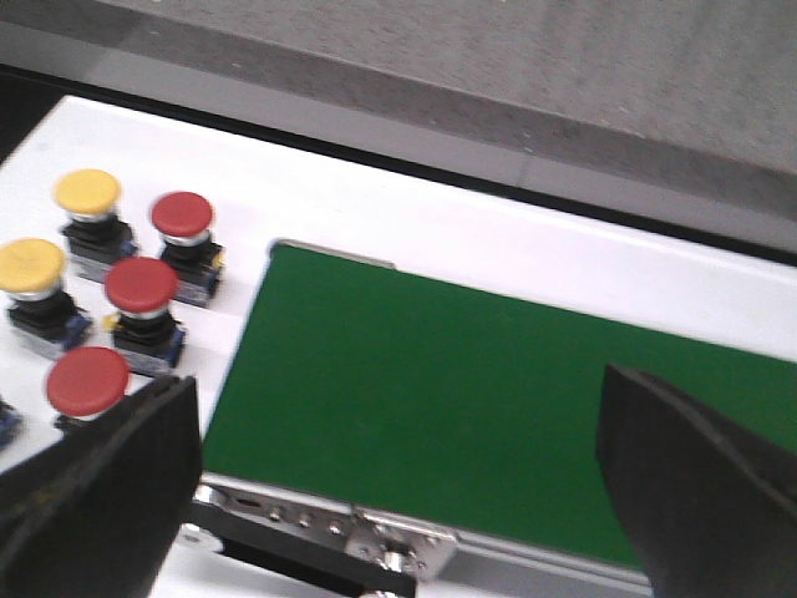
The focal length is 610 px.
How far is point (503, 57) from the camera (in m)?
0.539
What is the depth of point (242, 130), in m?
0.557
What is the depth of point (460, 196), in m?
0.556
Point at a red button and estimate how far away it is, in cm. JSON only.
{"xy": [87, 380], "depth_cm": 29.9}
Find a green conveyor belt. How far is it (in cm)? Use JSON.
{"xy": [386, 389], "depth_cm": 33.3}
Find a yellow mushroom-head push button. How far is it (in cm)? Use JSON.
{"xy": [101, 242], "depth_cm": 40.0}
